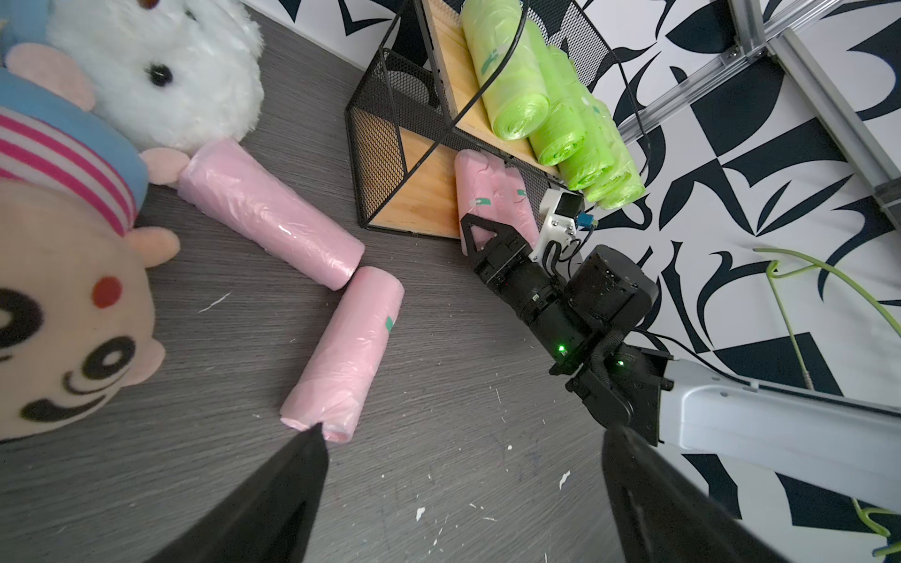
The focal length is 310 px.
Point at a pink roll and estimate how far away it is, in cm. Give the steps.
Location: (226, 184)
Opposite edges: (254, 241), (291, 189)
Span in the image = √((291 − 254)² + (241 − 189)²) = 64 px
Actual span ≈ 4.9 cm
Distance = focal length × actual span ÷ span in the image = 310 × 4.9 ÷ 64 = 23.7 cm
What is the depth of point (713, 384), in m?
0.259
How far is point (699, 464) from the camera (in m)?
0.611
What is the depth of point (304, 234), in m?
0.264
